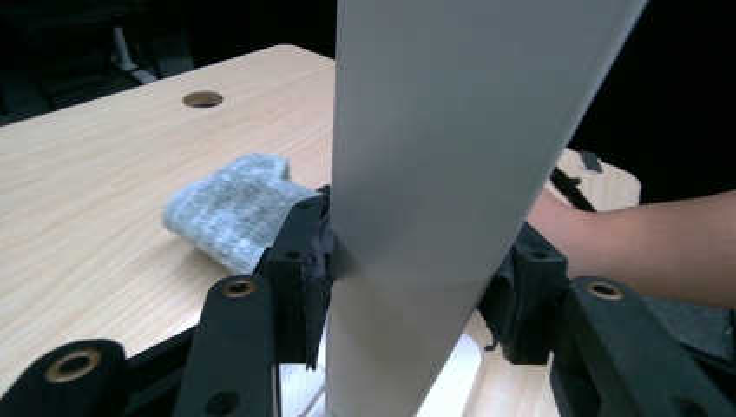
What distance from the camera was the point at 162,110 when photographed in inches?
18.08

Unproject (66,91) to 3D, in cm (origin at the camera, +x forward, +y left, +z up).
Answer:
(155.1, 125.0, 48.8)

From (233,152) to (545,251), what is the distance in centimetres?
38.5

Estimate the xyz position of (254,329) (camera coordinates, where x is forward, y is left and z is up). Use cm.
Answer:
(6.0, 1.8, -1.9)

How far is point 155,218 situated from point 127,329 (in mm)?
108

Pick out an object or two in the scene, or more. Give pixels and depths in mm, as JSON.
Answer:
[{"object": "pale stem", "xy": [452, 174], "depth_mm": 68}, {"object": "table", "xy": [78, 190], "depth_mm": 338}]

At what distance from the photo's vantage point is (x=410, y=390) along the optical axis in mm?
141

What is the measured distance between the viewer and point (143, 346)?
0.239m

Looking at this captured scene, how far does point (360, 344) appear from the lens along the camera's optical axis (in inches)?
5.24

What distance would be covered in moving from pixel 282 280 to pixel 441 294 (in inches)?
1.46

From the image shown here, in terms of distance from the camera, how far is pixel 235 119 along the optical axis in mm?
464

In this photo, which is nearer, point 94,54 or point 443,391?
point 443,391

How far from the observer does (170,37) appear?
2297mm

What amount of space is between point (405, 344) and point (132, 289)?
0.239 metres

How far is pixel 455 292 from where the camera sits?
0.086m

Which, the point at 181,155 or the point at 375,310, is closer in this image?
the point at 375,310

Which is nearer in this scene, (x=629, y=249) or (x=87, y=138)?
(x=629, y=249)

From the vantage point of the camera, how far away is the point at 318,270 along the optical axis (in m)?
0.085
